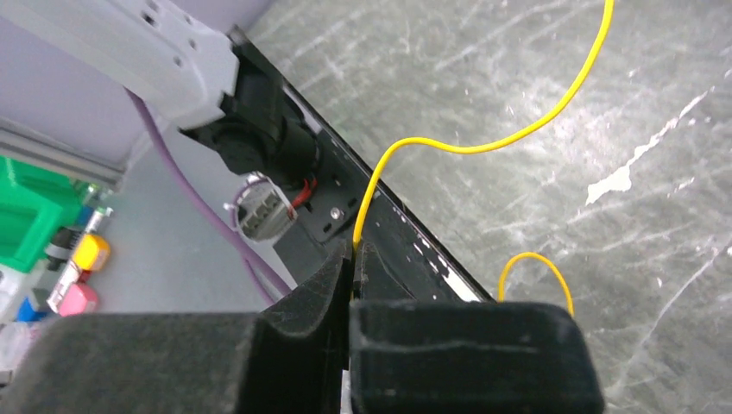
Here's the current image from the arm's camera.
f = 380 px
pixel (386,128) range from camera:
39.0 cm
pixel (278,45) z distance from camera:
51.3 cm
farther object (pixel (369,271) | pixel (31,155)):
pixel (31,155)
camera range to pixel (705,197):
25.4 cm
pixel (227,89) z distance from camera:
27.4 cm
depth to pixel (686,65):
28.4 cm
